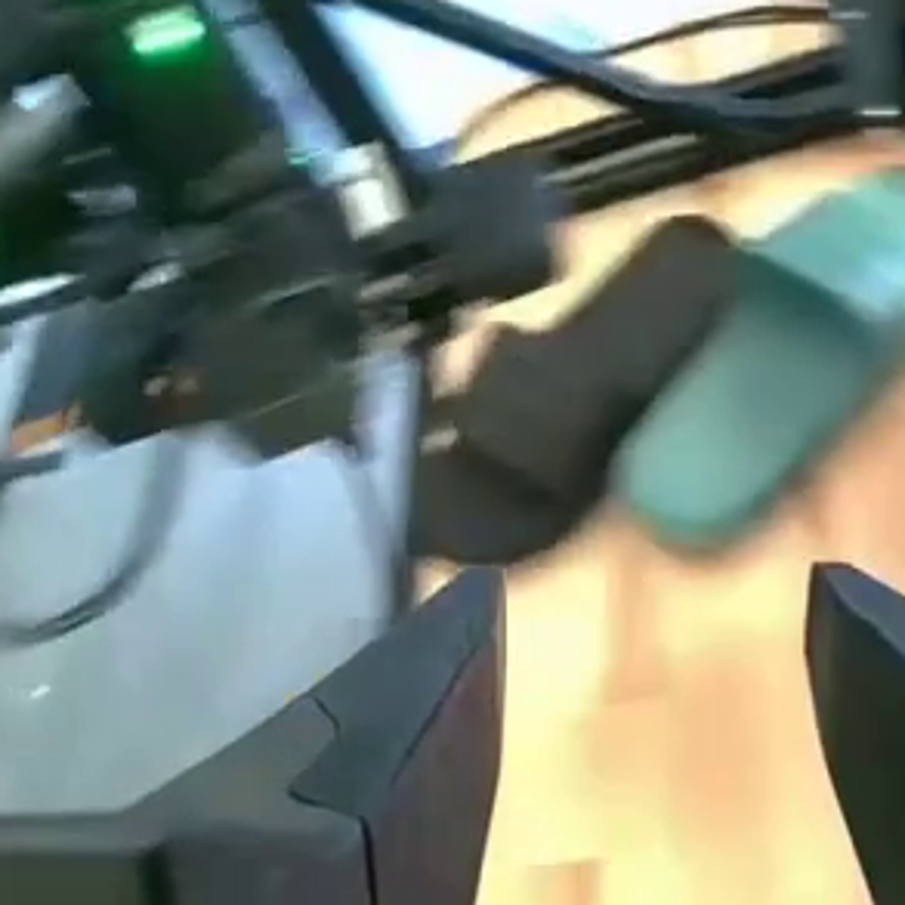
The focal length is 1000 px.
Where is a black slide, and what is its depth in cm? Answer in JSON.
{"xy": [545, 412], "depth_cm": 54.1}
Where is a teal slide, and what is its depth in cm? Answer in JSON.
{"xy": [841, 310], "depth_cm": 50.8}
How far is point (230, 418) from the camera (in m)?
0.307
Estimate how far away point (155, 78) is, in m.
0.238
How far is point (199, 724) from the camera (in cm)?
163.4
